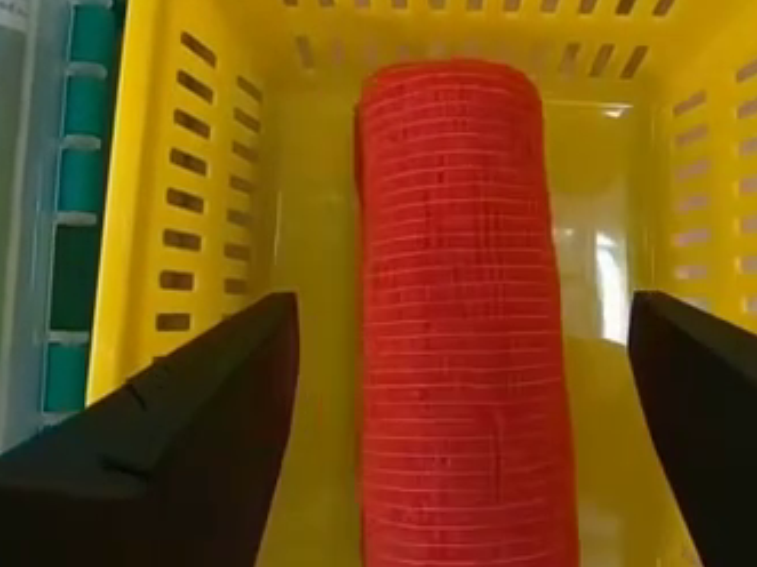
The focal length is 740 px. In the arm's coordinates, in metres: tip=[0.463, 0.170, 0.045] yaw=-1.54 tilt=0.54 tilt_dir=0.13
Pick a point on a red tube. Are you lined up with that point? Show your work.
Red tube: at (460, 321)
Spot straight below the gripper: (468, 320)
Gap right in the image ≈ -0.001 m
Gap up in the image ≈ 0.000 m
Image right, in the arm's axes = (cos(yaw), sin(yaw)) = (cos(-1.54), sin(-1.54)) = (0.031, -1.000)
Image up, in the arm's axes = (-sin(yaw), cos(yaw)) = (1.000, 0.031)
Move = gap right × image right + gap up × image up = -0.001 × (0.031, -1.000) + 0.000 × (1.000, 0.031) = (0.000, 0.001) m
New position = tip + move = (0.463, 0.170) + (0.000, 0.001) = (0.463, 0.171) m
Length of the move = √(0.000² + 0.001²) = 0.001 m
Lined up (within 0.02 m)? 0.001 < 0.02, so yes
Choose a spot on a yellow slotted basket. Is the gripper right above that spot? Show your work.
Yellow slotted basket: at (195, 92)
Spot straight below the gripper: (468, 320)
Gap right in the image ≈ -0.049 m
Gap up in the image ≈ 0.041 m
Image right, in the arm's axes = (cos(yaw), sin(yaw)) = (cos(-1.54), sin(-1.54)) = (0.031, -1.000)
Image up, in the arm's axes = (-sin(yaw), cos(yaw)) = (1.000, 0.031)
Move = gap right × image right + gap up × image up = -0.049 × (0.031, -1.000) + 0.041 × (1.000, 0.031) = (0.039, 0.050) m
New position = tip + move = (0.463, 0.170) + (0.039, 0.050) = (0.502, 0.220) m
Length of the move = √(0.039² + 0.050²) = 0.063 m
Lined up (within 0.02 m)? 0.063 ≥ 0.02, so no
